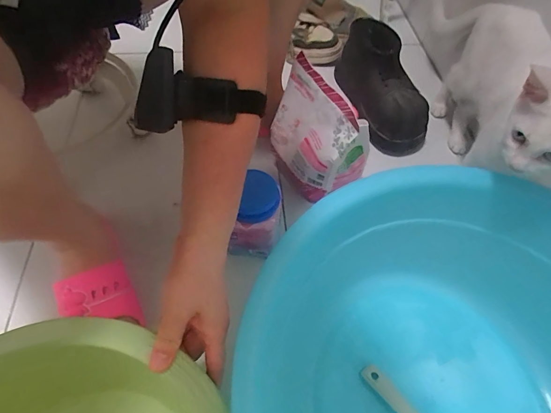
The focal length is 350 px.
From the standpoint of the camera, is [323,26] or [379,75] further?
[323,26]

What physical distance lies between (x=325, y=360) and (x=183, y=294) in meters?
0.252

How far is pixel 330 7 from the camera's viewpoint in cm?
80.9

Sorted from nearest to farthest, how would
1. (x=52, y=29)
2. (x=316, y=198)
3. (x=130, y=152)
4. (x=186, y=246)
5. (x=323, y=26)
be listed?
(x=186, y=246)
(x=52, y=29)
(x=316, y=198)
(x=130, y=152)
(x=323, y=26)

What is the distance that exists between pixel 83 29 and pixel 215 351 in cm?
44.6

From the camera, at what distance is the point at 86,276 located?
45.6 cm

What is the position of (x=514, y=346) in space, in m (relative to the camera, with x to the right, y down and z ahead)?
(0.313, 0.184, 0.455)

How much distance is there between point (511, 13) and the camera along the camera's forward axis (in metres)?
0.453

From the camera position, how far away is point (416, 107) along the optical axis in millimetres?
615

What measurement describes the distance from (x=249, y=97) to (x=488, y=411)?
0.488m

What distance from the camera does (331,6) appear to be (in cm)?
80.9

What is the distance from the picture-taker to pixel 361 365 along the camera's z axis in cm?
45.7

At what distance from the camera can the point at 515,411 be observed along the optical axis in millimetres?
435

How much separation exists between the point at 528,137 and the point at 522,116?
0.97 inches

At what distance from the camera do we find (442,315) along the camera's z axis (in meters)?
0.495

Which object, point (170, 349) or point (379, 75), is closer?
point (170, 349)

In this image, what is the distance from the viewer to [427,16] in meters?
0.710

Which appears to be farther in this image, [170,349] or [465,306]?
[465,306]

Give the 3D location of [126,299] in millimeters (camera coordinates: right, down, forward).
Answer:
(-196, 123, 456)

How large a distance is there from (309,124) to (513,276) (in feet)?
1.102

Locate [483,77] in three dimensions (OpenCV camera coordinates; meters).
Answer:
(0.285, -0.176, 0.476)

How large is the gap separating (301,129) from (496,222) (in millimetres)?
285

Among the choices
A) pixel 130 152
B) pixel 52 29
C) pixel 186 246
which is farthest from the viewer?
pixel 130 152
